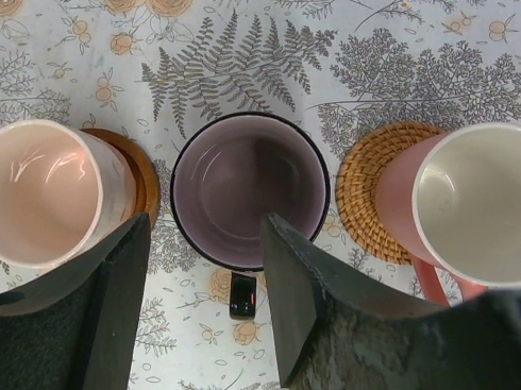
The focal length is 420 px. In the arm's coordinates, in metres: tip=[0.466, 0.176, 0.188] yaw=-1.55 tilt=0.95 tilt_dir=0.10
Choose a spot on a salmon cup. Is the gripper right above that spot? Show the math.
Salmon cup: pixel (485, 204)
Spot straight below the gripper: (232, 211)
Gap right in the picture ~ 0.164 m
Gap up in the picture ~ 0.006 m
Picture right, in the arm's axes = (cos(yaw), sin(yaw)) = (cos(-1.55), sin(-1.55)) = (0.021, -1.000)
Picture up, in the arm's axes = (-sin(yaw), cos(yaw)) = (1.000, 0.021)
Move = gap right * picture right + gap up * picture up = 0.164 * (0.021, -1.000) + 0.006 * (1.000, 0.021) = (0.009, -0.164) m
New position = tip + move = (0.466, 0.176) + (0.009, -0.164) = (0.475, 0.012) m
Length of the move = sqrt(0.009**2 + (-0.164)**2) = 0.164 m
Lined up (within 0.02 m)? 0.164 >= 0.02, so no
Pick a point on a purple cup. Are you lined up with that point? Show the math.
Purple cup: pixel (248, 183)
Spot straight below the gripper: (232, 211)
Gap right in the picture ~ 0.012 m
Gap up in the picture ~ 0.022 m
Picture right, in the arm's axes = (cos(yaw), sin(yaw)) = (cos(-1.55), sin(-1.55)) = (0.021, -1.000)
Picture up, in the arm's axes = (-sin(yaw), cos(yaw)) = (1.000, 0.021)
Move = gap right * picture right + gap up * picture up = 0.012 * (0.021, -1.000) + 0.022 * (1.000, 0.021) = (0.022, -0.012) m
New position = tip + move = (0.466, 0.176) + (0.022, -0.012) = (0.488, 0.164) m
Length of the move = sqrt(0.022**2 + (-0.012)**2) = 0.025 m
Lined up (within 0.02 m)? 0.025 >= 0.02, so no
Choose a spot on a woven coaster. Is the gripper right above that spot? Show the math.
Woven coaster: pixel (363, 190)
Spot straight below the gripper: (232, 211)
Gap right in the picture ~ 0.098 m
Gap up in the picture ~ 0.016 m
Picture right, in the arm's axes = (cos(yaw), sin(yaw)) = (cos(-1.55), sin(-1.55)) = (0.021, -1.000)
Picture up, in the arm's axes = (-sin(yaw), cos(yaw)) = (1.000, 0.021)
Move = gap right * picture right + gap up * picture up = 0.098 * (0.021, -1.000) + 0.016 * (1.000, 0.021) = (0.018, -0.098) m
New position = tip + move = (0.466, 0.176) + (0.018, -0.098) = (0.484, 0.078) m
Length of the move = sqrt(0.018**2 + (-0.098)**2) = 0.100 m
Lined up (within 0.02 m)? 0.100 >= 0.02, so no
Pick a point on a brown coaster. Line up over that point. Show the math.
Brown coaster: pixel (141, 172)
Spot straight below the gripper: (232, 211)
Gap right in the picture ~ -0.069 m
Gap up in the picture ~ 0.030 m
Picture right, in the arm's axes = (cos(yaw), sin(yaw)) = (cos(-1.55), sin(-1.55)) = (0.021, -1.000)
Picture up, in the arm's axes = (-sin(yaw), cos(yaw)) = (1.000, 0.021)
Move = gap right * picture right + gap up * picture up = -0.069 * (0.021, -1.000) + 0.030 * (1.000, 0.021) = (0.029, 0.070) m
New position = tip + move = (0.466, 0.176) + (0.029, 0.070) = (0.495, 0.246) m
Length of the move = sqrt(0.029**2 + 0.070**2) = 0.076 m
Lined up before the move (within 0.02 m)? 0.076 >= 0.02, so no
